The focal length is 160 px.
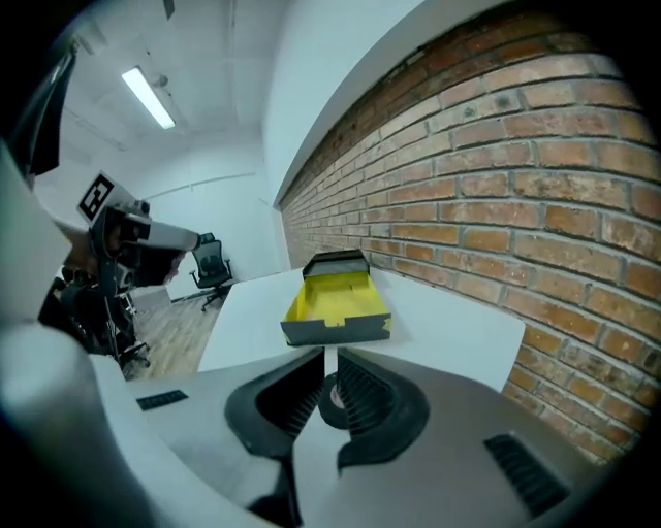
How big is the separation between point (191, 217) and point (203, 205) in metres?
0.292

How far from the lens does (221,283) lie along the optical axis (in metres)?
1.957

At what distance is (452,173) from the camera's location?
285 mm

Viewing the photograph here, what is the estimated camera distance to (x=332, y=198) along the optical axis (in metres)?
0.861

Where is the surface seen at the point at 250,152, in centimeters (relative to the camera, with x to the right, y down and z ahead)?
(-146.1, -205.6, 222.2)

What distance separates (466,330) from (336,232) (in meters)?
0.791

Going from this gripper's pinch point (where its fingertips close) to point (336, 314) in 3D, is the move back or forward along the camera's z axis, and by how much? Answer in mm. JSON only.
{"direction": "forward", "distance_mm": 249}

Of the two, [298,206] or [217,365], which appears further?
[298,206]

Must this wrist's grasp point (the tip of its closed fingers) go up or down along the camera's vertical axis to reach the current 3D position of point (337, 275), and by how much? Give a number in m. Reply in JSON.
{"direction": "up", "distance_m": 0.027}

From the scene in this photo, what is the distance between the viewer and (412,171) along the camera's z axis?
0.383 meters

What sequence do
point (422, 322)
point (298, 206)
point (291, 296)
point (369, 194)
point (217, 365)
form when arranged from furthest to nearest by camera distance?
point (298, 206)
point (369, 194)
point (291, 296)
point (422, 322)
point (217, 365)

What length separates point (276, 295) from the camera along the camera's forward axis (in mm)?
500

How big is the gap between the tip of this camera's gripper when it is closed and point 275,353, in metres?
0.205

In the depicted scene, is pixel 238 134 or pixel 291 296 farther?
pixel 238 134

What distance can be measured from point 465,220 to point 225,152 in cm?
338.1

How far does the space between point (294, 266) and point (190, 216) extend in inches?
80.54

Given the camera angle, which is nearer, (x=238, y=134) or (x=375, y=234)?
(x=375, y=234)

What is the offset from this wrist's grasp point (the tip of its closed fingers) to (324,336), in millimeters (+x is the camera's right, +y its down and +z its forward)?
(-7, 67, 150)

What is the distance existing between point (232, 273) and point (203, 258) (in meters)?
0.618

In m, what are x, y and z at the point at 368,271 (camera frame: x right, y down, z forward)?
(0.103, 0.013, 0.445)

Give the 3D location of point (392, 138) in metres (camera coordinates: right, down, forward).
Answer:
(0.194, -0.414, 0.400)

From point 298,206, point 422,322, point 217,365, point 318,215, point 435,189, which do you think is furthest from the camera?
point 298,206

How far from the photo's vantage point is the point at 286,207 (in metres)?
2.105

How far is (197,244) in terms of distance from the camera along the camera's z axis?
0.159 m

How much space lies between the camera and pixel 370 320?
242 mm

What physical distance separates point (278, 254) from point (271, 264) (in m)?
0.242

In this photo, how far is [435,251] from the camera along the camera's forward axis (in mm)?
387
